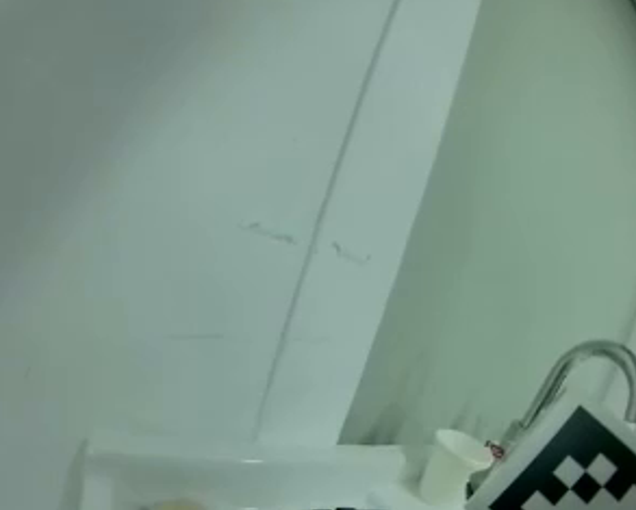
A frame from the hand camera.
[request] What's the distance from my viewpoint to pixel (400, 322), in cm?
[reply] 49.5 cm
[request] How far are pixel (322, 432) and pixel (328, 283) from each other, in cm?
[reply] 15.2 cm
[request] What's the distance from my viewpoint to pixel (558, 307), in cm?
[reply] 71.4 cm
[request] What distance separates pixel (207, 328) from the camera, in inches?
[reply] 9.8 in
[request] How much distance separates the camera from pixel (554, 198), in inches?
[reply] 26.0 in
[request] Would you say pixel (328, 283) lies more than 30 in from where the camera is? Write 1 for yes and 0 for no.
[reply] 0
